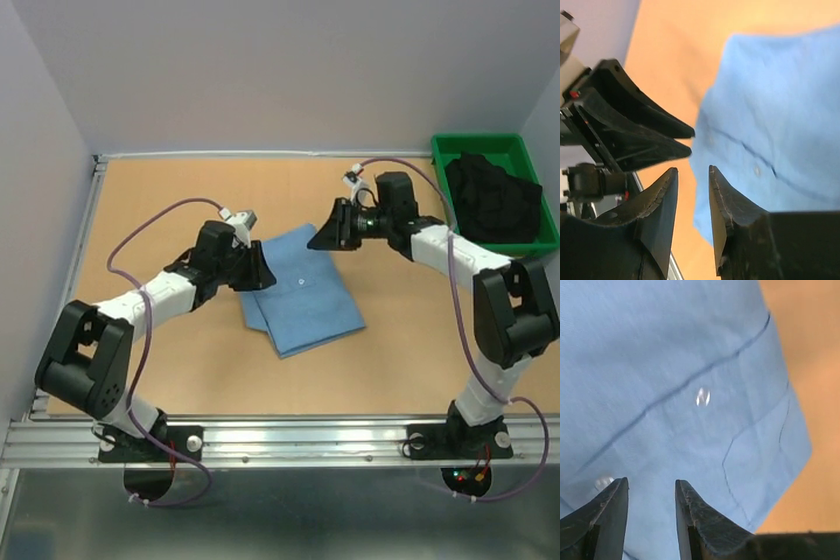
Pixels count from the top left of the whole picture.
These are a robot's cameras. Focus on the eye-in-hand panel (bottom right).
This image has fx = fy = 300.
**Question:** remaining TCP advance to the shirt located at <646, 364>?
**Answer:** 8.9 cm

